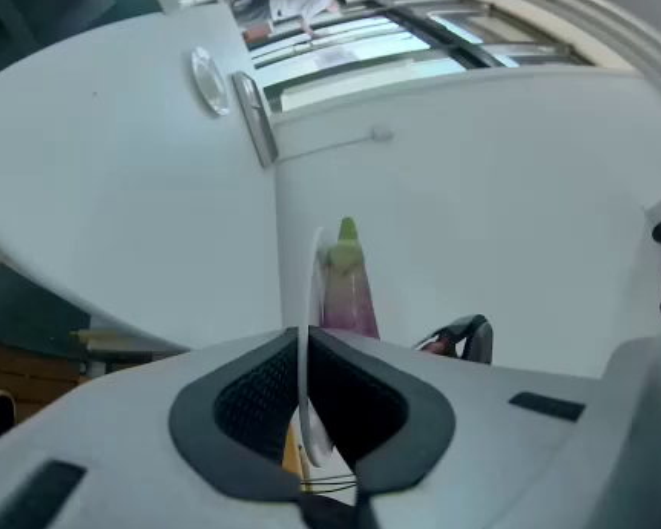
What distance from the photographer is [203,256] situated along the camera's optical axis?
0.33m

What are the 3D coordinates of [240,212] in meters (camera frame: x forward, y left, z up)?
(0.498, 0.208, 0.117)

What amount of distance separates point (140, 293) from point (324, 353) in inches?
8.66

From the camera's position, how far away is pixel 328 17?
79.67 inches

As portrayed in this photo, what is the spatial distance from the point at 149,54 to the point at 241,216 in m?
0.38

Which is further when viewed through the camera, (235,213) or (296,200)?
(296,200)

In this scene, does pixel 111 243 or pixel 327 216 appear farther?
pixel 327 216

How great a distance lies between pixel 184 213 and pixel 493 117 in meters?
1.45

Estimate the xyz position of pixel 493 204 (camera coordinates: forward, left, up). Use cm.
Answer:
(86.8, -68.2, 21.7)

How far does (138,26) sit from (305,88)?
190.0 centimetres

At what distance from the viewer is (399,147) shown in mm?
965

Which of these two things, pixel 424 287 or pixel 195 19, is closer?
pixel 195 19

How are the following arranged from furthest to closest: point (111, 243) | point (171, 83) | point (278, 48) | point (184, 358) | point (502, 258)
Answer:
point (278, 48), point (502, 258), point (171, 83), point (111, 243), point (184, 358)

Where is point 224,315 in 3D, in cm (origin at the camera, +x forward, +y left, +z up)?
(38.2, 18.0, -9.4)

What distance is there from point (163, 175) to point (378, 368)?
1.061 ft

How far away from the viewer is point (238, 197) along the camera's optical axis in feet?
1.63

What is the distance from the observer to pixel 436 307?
80.4 cm

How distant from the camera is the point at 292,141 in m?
1.01

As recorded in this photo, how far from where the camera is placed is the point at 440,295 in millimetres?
812

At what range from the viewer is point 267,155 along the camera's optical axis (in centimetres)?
71.2

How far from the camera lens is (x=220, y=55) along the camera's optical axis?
441 mm

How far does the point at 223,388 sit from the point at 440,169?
1.10 m

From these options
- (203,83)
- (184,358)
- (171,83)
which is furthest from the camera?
(203,83)
